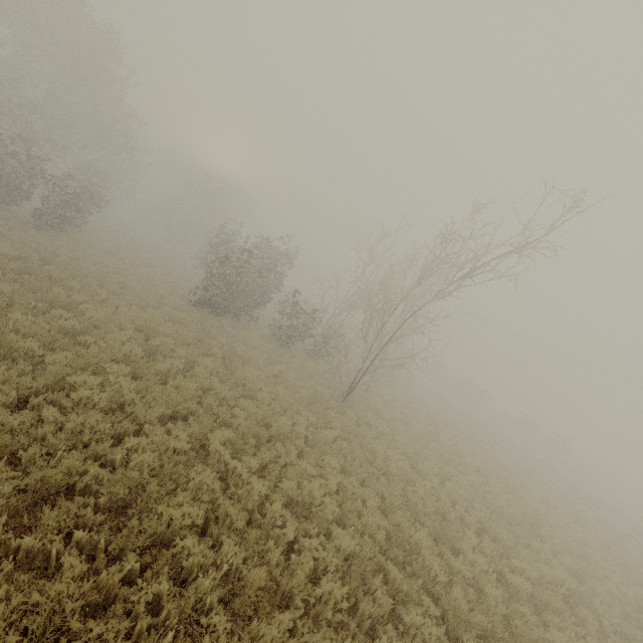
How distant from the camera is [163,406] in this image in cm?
831

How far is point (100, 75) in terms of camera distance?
2580cm

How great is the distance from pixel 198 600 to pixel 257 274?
19.7 metres

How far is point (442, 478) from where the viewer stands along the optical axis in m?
13.2

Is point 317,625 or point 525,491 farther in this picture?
point 525,491

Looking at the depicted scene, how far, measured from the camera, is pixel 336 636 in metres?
5.07

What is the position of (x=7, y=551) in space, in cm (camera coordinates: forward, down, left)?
(400, 286, 391)

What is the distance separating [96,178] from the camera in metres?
31.8

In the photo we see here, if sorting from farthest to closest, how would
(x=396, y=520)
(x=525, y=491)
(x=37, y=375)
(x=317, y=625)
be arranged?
1. (x=525, y=491)
2. (x=396, y=520)
3. (x=37, y=375)
4. (x=317, y=625)

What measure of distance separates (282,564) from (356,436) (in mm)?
7669

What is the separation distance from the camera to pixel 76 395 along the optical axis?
6.66 m

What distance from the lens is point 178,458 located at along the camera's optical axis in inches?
255

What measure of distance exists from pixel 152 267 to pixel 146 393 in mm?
20931

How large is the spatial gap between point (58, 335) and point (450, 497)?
44.0 ft

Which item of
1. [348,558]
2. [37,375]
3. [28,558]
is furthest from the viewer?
[37,375]

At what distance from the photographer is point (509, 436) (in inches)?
1336

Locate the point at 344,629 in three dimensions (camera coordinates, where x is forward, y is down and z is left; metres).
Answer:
(5.23, 5.01, -0.37)

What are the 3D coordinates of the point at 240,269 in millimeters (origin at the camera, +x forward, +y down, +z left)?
(20266, -3261, 5098)

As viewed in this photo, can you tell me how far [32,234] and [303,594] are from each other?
21.3 m

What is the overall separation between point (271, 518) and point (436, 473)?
8.47 metres

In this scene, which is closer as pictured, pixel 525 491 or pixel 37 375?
pixel 37 375
